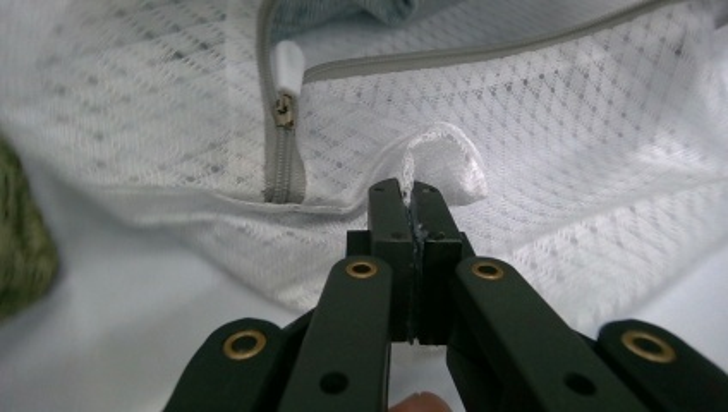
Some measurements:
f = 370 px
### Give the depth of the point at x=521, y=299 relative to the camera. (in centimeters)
Somewhere near 6.6 cm.

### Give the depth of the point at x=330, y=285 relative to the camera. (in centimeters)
Somewhere near 7.0 cm.

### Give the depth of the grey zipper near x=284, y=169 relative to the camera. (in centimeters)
Somewhere near 14.6 cm.

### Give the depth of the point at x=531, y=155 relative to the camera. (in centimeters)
Somewhere near 18.2 cm.

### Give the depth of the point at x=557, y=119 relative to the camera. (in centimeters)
Somewhere near 18.3 cm.

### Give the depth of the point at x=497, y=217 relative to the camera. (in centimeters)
Somewhere near 17.1 cm.

